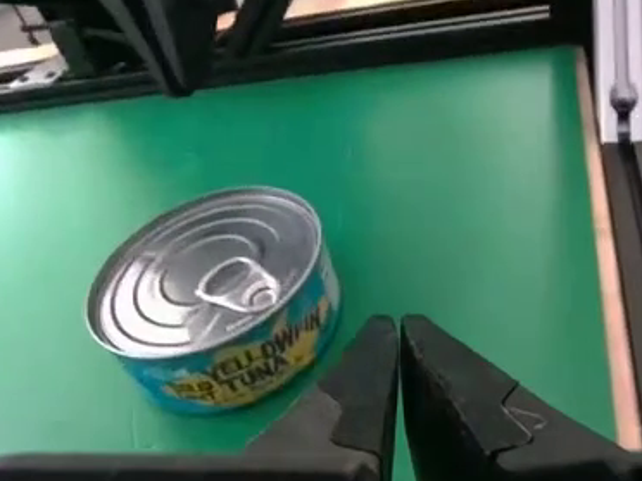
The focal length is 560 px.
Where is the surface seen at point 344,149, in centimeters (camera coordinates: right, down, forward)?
(1.3, -4.8, 29.3)

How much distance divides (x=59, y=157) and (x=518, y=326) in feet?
1.065

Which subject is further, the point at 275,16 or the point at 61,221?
the point at 275,16

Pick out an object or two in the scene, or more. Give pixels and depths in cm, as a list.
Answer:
- can [214, 297]: 18.2 cm

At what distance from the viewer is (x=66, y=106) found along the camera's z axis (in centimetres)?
45.9

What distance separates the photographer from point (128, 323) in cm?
18.3

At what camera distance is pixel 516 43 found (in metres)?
0.328

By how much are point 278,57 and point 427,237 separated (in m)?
0.214

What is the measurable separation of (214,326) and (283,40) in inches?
11.56

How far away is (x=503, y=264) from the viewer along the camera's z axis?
199mm

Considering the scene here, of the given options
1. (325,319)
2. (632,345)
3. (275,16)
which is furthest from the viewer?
(275,16)

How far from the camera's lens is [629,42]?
9.57 inches

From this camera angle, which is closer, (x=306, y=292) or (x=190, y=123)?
(x=306, y=292)

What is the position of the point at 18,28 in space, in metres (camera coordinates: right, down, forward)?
(-2.444, -1.716, 4.596)

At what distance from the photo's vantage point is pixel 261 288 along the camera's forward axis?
17.8 cm

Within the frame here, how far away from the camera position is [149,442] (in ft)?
0.591

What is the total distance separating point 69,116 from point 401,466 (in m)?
0.390

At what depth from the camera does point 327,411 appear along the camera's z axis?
0.219ft
